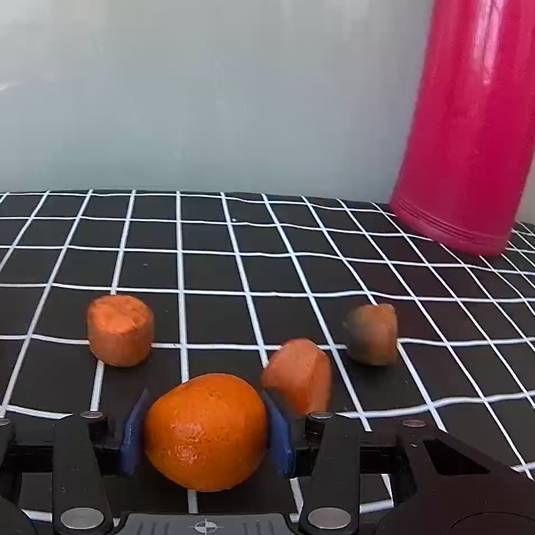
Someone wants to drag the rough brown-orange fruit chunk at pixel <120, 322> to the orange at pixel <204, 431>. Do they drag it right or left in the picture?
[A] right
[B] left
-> [A]
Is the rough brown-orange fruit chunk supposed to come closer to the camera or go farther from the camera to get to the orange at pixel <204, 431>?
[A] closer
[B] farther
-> [A]
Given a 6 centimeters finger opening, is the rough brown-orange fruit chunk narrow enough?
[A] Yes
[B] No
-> [A]
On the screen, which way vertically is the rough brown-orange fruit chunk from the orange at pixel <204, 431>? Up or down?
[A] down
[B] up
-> [B]
